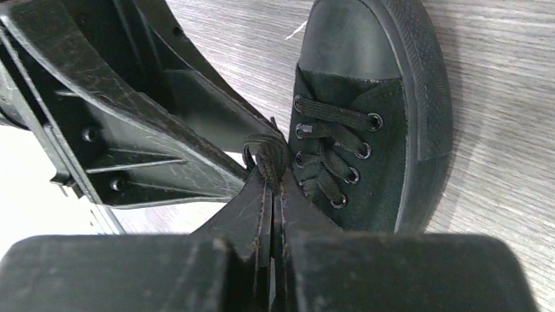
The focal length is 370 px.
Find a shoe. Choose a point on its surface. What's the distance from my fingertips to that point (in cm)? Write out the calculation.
Where the fingertips would meet: pixel (274, 172), depth ≈ 14.9 cm
Shoe: pixel (371, 127), depth ≈ 18.0 cm
Ahead = object depth - fingertip depth = 18.0 - 14.9 = 3.1 cm
Right of the fingertips ≈ 4.7 cm
Down from the fingertips ≈ -1.9 cm
Total distance = √(ahead² + right² + down²) = √(3.1² + 4.7² + (-1.9)²) = 5.9 cm
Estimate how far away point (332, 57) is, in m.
0.186
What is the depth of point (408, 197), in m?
0.180
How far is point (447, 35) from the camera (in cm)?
18.7
